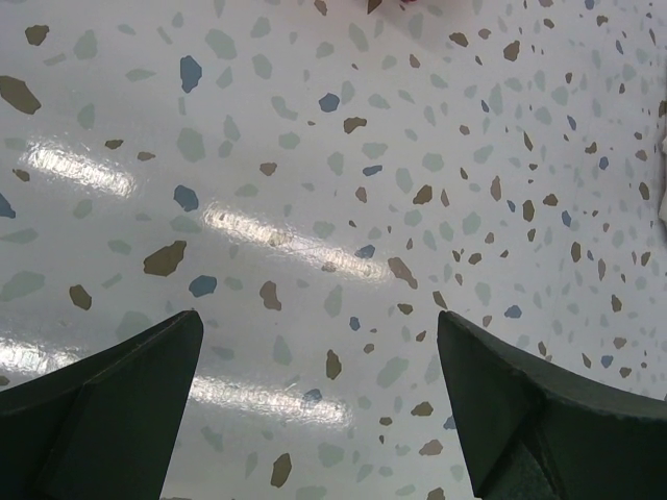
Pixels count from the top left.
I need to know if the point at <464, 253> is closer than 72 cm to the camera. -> yes
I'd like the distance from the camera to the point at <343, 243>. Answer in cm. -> The camera is 27.3 cm from the point at <343, 243>.
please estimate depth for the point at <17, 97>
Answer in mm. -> About 201 mm.
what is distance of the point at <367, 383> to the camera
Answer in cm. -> Somewhere near 27.8 cm.
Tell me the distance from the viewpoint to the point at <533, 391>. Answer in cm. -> 7.8 cm.
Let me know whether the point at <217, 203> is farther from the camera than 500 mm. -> no
